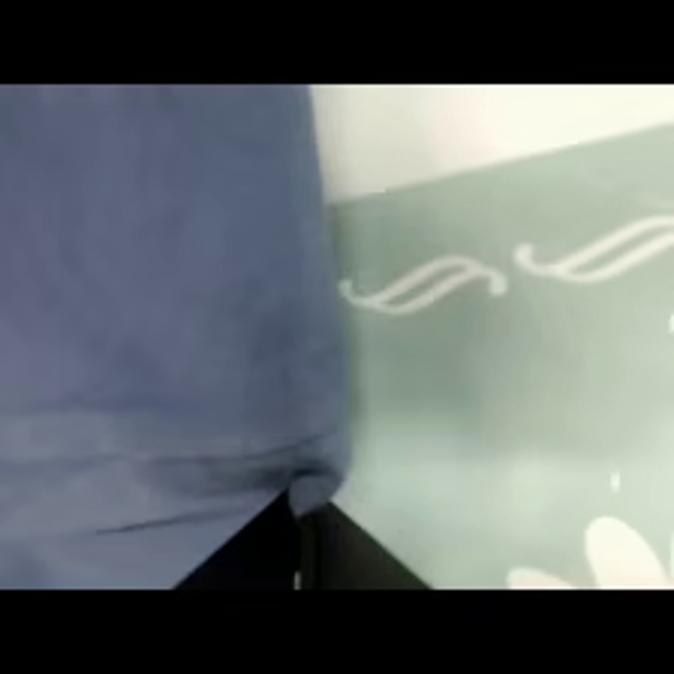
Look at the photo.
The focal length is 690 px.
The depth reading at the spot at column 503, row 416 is 14 centimeters.
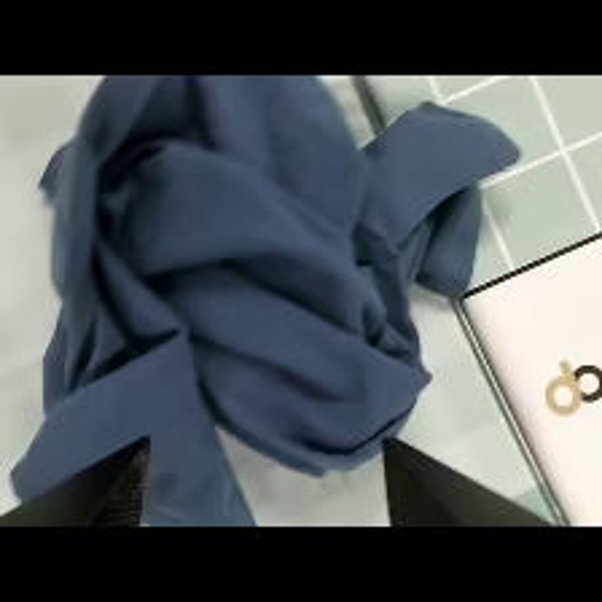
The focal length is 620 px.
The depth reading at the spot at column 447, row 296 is 33 centimeters.
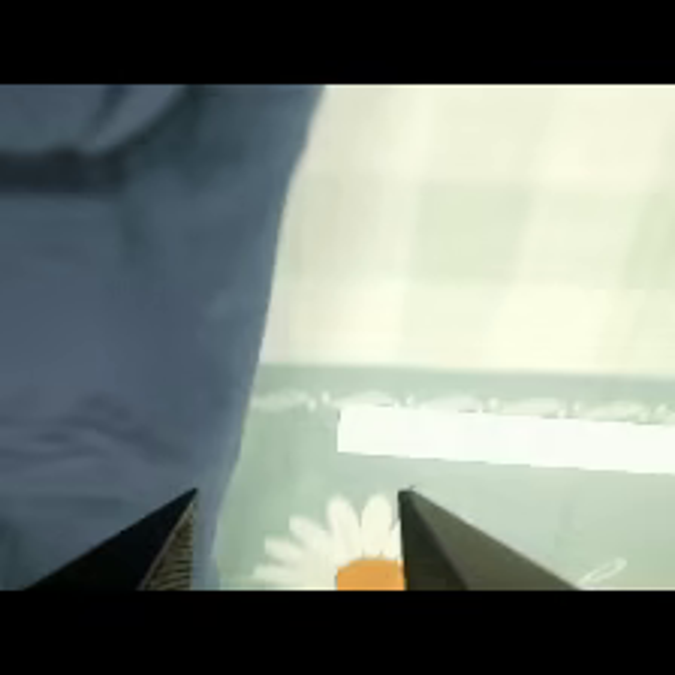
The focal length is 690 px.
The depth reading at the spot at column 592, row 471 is 32 centimeters.
